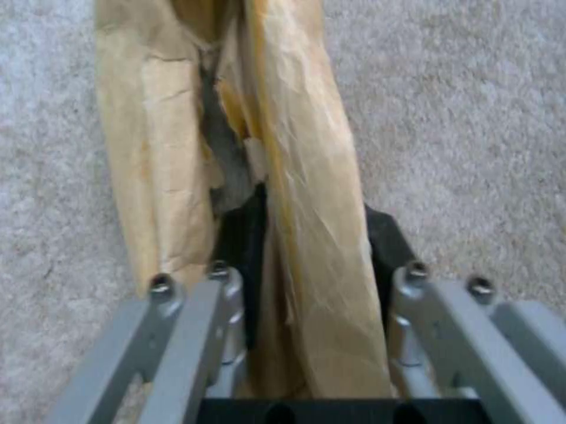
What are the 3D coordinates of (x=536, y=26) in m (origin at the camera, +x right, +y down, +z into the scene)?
(0.163, -0.090, 0.186)

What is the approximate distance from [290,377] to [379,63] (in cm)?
13.1

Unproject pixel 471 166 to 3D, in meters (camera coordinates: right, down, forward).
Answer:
(0.105, -0.019, 0.160)

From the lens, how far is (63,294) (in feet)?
0.380

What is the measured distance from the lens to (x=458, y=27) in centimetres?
17.4

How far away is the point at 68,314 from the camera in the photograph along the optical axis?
115 millimetres

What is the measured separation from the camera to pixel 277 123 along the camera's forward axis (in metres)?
0.090

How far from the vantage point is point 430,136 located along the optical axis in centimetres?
15.8

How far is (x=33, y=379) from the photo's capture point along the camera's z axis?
11.0cm

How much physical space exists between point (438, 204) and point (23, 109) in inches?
7.91

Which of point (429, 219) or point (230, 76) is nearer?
point (230, 76)

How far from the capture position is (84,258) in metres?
0.119

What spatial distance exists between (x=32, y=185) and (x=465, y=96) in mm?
222

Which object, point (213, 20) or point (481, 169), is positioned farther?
point (481, 169)

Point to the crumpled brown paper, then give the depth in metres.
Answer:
[295, 176], 0.090 metres

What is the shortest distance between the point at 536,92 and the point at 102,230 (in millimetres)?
249

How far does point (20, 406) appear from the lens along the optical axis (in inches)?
4.24

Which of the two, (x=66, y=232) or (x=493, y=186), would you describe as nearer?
(x=66, y=232)
